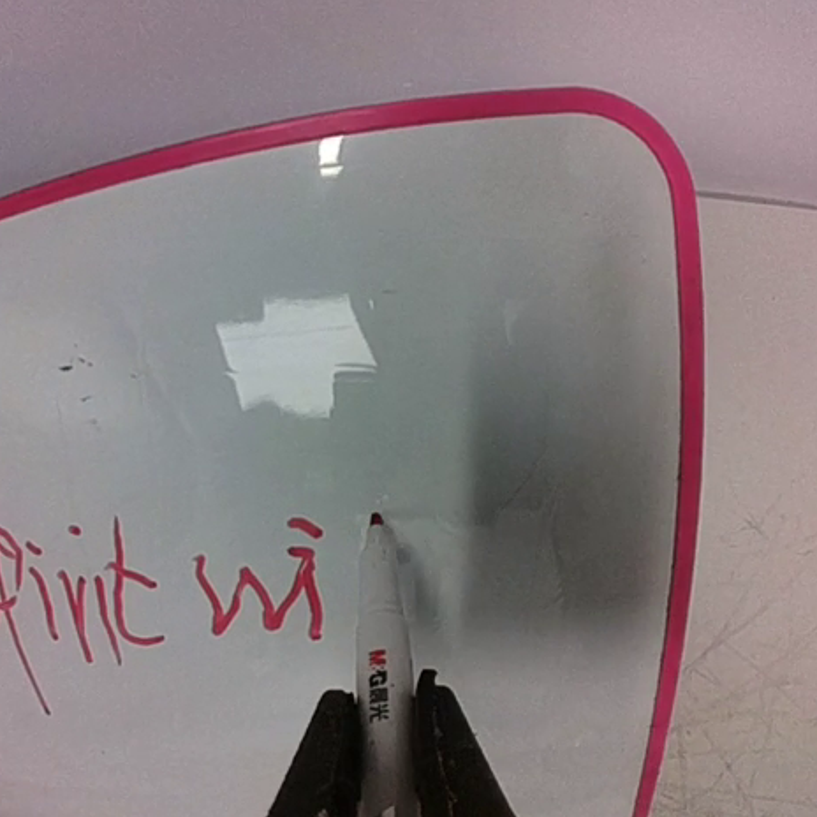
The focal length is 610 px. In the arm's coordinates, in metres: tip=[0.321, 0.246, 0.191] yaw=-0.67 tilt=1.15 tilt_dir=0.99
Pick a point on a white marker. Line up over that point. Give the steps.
White marker: at (390, 809)
Going straight down, the gripper lands at: (471, 779)
Error right in the picture ≈ 0.004 m
Error up in the picture ≈ -0.018 m
Picture right, in the arm's axes = (cos(yaw), sin(yaw)) = (cos(-0.67), sin(-0.67)) = (0.784, -0.621)
Picture up, in the arm's axes = (-sin(yaw), cos(yaw)) = (0.621, 0.784)
Move = error right * picture right + error up * picture up = 0.004 * (0.784, -0.621) + (-0.018) * (0.621, 0.784) = (-0.008, -0.017) m
Goal = tip + move = (0.321, 0.246) + (-0.008, -0.017) = (0.313, 0.229) m
Distance to move = sqrt((-0.008)^2 + (-0.017)^2) = 0.019 m
Lined up already (within 0.02 m)? 0.019 < 0.02, so yes
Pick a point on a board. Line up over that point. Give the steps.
Board: at (136, 390)
Going straight down, the gripper lands at: (471, 779)
Error right in the picture ≈ -0.064 m
Error up in the picture ≈ 0.076 m
Picture right, in the arm's axes = (cos(yaw), sin(yaw)) = (cos(-0.67), sin(-0.67)) = (0.784, -0.621)
Picture up, in the arm's axes = (-sin(yaw), cos(yaw)) = (0.621, 0.784)
Move = error right * picture right + error up * picture up = -0.064 * (0.784, -0.621) + 0.076 * (0.621, 0.784) = (-0.003, 0.099) m
Goal = tip + move = (0.321, 0.246) + (-0.003, 0.099) = (0.318, 0.345) m
Distance to move = sqrt((-0.003)^2 + 0.099^2) = 0.099 m
Lined up already (within 0.02 m)? 0.099 >= 0.02, so no
